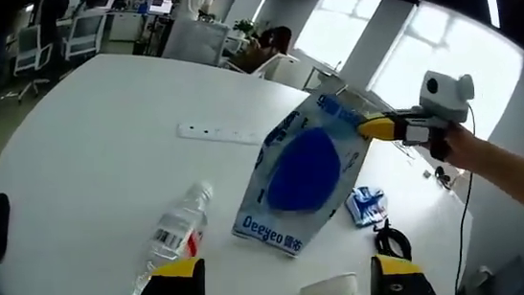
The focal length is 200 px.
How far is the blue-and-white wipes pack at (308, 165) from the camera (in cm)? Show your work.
Physical span ~ 13.4 cm
Edges: (261, 147), (354, 184)
Span in pixels = sqrt((354 - 261)**2 + (184 - 147)**2) = 100 px
Distance = focal length * physical span / span in pixels = 200 * 13.4 / 100 = 26.8 cm
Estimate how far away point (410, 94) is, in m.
2.136
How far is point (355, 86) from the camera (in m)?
2.745
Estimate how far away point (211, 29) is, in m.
1.193
